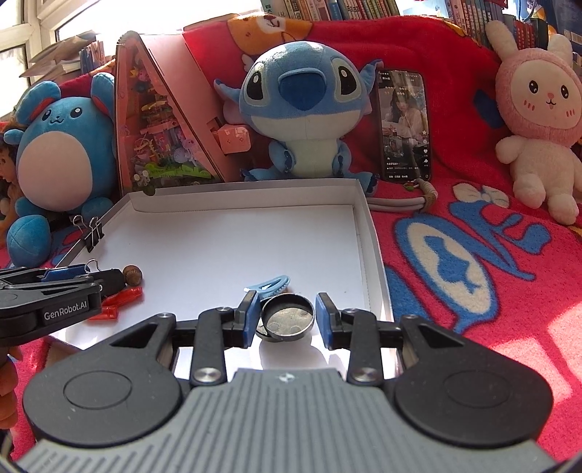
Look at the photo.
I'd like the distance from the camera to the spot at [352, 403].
4.7 centimetres
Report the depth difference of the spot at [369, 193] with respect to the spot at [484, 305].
12.8 centimetres
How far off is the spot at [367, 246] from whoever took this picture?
21.4 centimetres
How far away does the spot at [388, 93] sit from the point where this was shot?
32.0 centimetres
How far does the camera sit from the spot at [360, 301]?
19.5 centimetres
